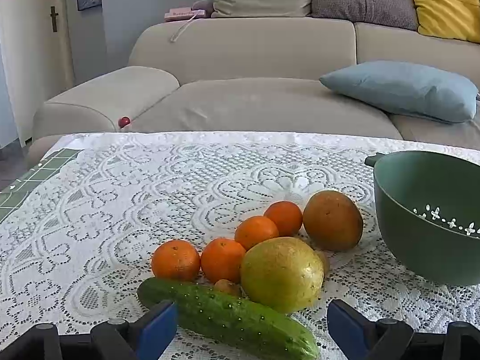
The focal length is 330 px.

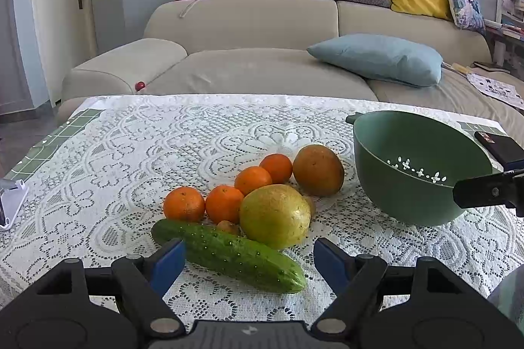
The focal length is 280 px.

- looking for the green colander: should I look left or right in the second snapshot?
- Right
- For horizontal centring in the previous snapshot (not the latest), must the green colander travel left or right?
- Left
